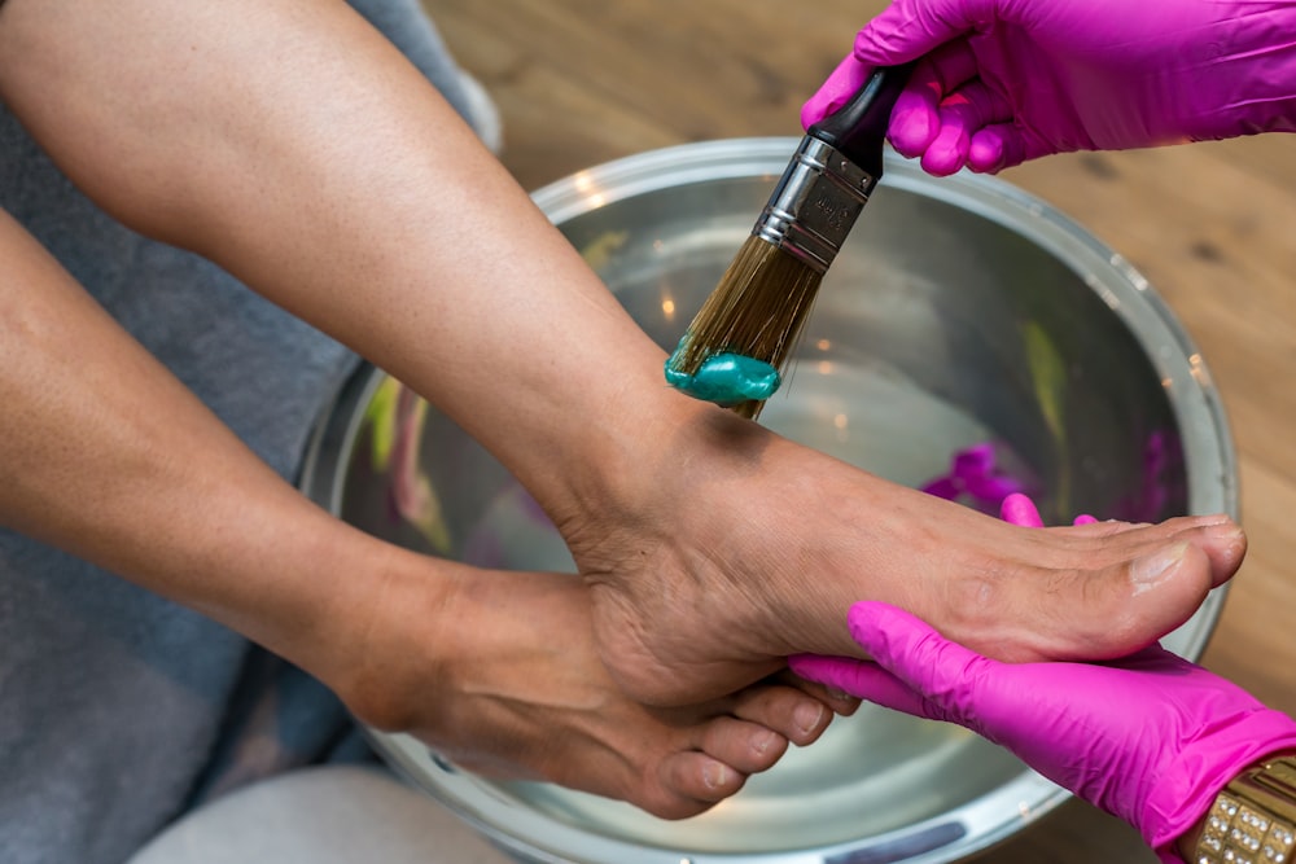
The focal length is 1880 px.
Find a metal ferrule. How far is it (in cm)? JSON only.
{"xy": [815, 204], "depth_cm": 62.3}
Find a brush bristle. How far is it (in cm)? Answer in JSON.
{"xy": [753, 311], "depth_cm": 63.0}
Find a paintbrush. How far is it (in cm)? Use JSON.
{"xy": [786, 255], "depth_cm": 62.8}
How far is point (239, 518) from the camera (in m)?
0.706
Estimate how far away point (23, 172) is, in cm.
79.4
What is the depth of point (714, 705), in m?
0.736
